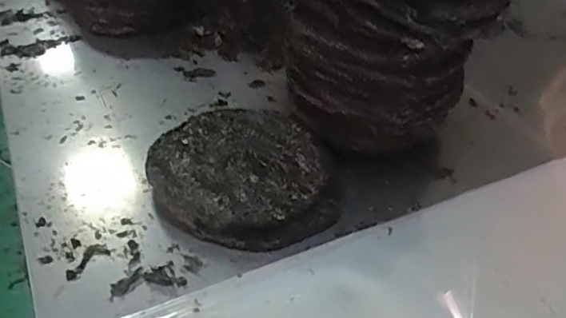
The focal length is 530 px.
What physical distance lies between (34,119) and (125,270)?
0.283 m

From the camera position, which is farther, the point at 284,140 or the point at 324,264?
the point at 284,140

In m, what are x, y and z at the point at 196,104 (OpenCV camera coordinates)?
(-0.120, -0.076, 0.738)

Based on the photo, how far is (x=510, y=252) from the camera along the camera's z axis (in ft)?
1.747

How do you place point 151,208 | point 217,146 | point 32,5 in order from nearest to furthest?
point 151,208 < point 217,146 < point 32,5

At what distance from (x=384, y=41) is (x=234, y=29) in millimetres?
423

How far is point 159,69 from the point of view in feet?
2.593

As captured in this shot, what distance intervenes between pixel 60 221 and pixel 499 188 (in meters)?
0.469

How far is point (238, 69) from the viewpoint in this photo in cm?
81.6

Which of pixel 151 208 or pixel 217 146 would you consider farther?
pixel 217 146

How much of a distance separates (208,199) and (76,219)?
138 mm

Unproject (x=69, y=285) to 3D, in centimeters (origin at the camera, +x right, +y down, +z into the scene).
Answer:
(-19.6, 11.6, 48.8)

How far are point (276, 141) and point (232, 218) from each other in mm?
139

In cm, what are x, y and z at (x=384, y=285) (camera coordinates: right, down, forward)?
(9.2, 11.6, 48.7)

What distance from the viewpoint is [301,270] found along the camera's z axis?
0.481m

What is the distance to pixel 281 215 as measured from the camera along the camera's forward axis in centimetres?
53.9

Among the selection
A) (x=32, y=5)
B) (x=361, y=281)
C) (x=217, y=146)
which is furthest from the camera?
(x=32, y=5)

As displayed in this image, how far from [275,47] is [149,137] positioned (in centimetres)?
26.8

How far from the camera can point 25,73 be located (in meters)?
0.768

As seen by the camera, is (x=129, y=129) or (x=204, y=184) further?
(x=129, y=129)

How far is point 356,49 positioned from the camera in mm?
554

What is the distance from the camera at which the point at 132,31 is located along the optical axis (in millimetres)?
867

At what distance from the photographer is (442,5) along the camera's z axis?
1.677 ft
